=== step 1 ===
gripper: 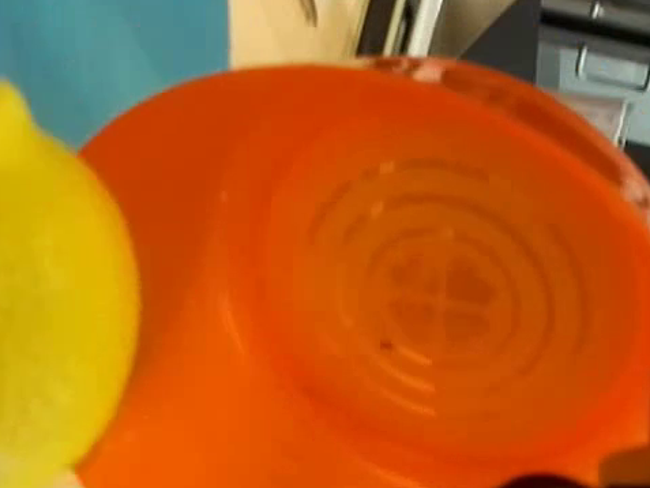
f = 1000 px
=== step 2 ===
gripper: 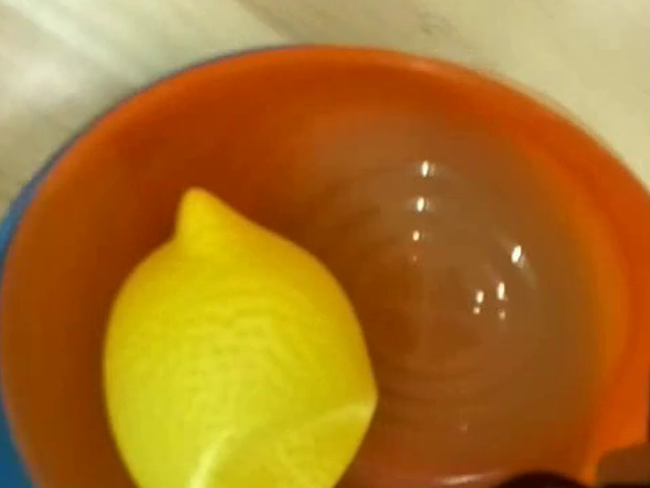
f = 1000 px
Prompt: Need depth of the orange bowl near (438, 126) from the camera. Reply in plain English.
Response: The range from the camera to the orange bowl near (438, 126) is 173 millimeters.

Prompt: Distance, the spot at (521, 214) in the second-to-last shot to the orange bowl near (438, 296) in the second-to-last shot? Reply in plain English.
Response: The distance separating the spot at (521, 214) in the second-to-last shot and the orange bowl near (438, 296) in the second-to-last shot is roughly 24 millimeters.

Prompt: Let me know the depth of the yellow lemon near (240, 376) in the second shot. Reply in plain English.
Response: From where the picture was taken, the yellow lemon near (240, 376) in the second shot is about 163 millimeters away.

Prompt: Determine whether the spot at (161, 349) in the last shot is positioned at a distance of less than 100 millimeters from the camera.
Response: Nope

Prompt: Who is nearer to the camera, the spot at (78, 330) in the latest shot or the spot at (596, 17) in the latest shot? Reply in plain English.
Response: Checking the spot at (78, 330) in the latest shot against the spot at (596, 17) in the latest shot, the one with less depth is the spot at (78, 330) in the latest shot.

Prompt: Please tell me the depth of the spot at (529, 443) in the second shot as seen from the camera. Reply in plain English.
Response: The spot at (529, 443) in the second shot appears at a camera distance of 188 millimeters.

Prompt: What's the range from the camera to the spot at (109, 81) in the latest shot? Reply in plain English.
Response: In camera coordinates, the spot at (109, 81) in the latest shot has a depth of 208 millimeters.

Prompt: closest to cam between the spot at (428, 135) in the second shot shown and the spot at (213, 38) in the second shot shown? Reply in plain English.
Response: Checking the spot at (428, 135) in the second shot shown against the spot at (213, 38) in the second shot shown, the one with less depth is the spot at (428, 135) in the second shot shown.

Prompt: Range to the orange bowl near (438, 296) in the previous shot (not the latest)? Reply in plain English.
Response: Seen from the camera, the orange bowl near (438, 296) in the previous shot (not the latest) lies at a depth of 192 millimeters.

